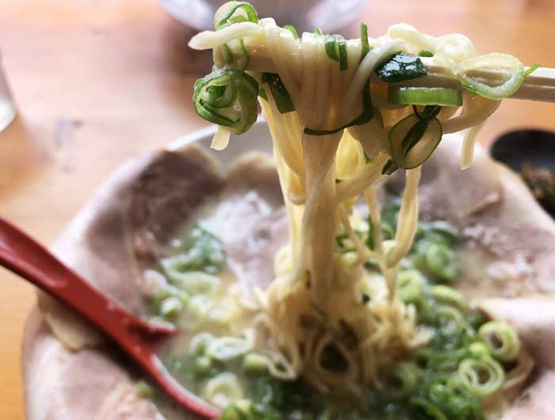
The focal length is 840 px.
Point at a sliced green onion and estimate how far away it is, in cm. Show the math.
Location: (425, 96)
Edge pixels: (388, 94), (461, 97)
Apparent size = sqrt((461 - 388)**2 + (97 - 94)**2) = 73 px
Actual size ~ 1.5 cm
Distance = focal length * actual size / apparent size = 840 * 1.5 / 73 = 17.3 cm
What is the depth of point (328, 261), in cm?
22.2
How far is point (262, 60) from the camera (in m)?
0.173
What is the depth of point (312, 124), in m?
0.180
